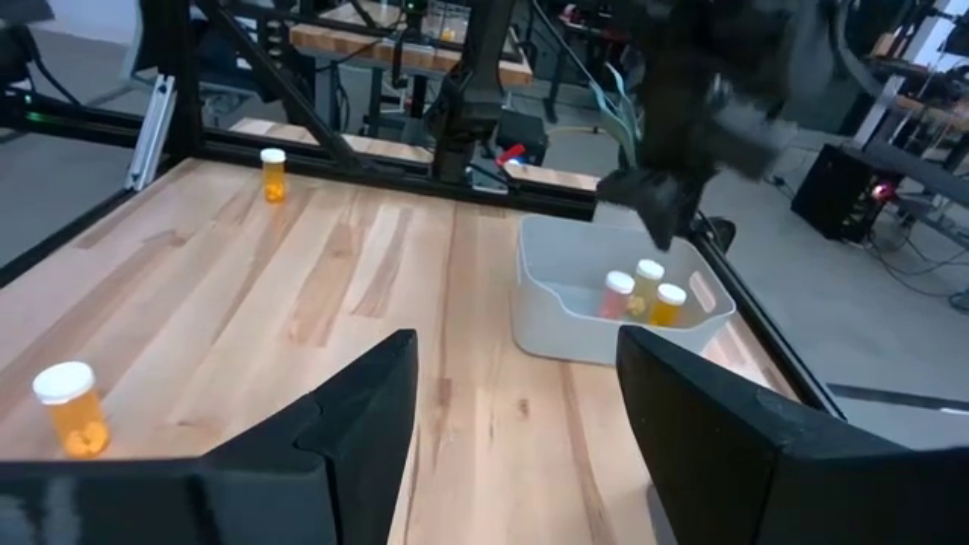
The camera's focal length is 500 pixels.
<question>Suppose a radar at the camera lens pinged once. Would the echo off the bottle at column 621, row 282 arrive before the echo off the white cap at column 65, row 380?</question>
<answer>No</answer>
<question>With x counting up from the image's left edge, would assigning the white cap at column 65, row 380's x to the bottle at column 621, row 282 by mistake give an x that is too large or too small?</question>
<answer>Too small</answer>
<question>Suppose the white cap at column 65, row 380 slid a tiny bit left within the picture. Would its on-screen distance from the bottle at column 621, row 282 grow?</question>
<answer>Yes</answer>
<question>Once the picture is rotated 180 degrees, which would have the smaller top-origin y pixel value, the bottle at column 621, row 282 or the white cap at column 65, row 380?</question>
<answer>The white cap</answer>
